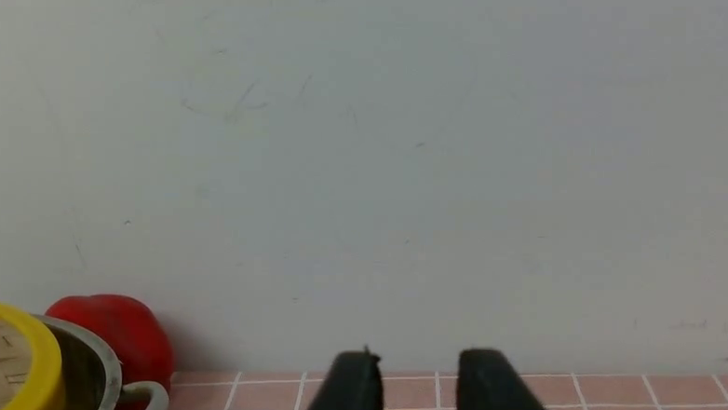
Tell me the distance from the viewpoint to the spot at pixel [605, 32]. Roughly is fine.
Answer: Roughly 54 centimeters.
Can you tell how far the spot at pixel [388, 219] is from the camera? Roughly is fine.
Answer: Roughly 60 centimeters.
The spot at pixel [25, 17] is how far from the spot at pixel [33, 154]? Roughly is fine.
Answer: Roughly 9 centimeters.
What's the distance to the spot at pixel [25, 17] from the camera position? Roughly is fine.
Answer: Roughly 57 centimeters.
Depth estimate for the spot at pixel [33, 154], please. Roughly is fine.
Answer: Roughly 60 centimeters.
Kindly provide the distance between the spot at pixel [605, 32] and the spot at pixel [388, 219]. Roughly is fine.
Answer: Roughly 19 centimeters.
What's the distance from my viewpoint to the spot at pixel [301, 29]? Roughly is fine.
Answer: Roughly 56 centimeters.
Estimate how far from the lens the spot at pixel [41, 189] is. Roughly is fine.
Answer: Roughly 60 centimeters.
